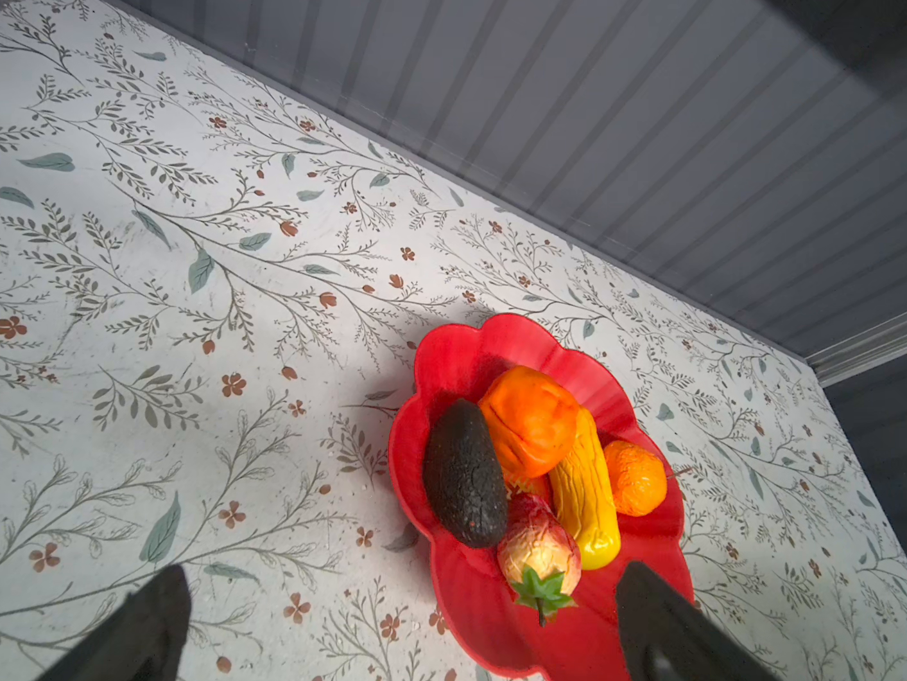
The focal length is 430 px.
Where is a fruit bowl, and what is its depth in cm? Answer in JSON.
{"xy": [570, 649], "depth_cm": 27.2}
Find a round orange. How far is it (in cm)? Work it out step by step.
Position in the image: (635, 467)
Endpoints: (609, 482), (664, 470)
Span in pixels = sqrt((664 - 609)^2 + (482 - 470)^2) = 56 px
True span: about 4.4 cm
Depth = focal length * true span / span in pixels = 430 * 4.4 / 56 = 33.8 cm
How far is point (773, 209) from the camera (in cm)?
55.5
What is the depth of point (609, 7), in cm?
42.0
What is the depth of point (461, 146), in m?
0.546
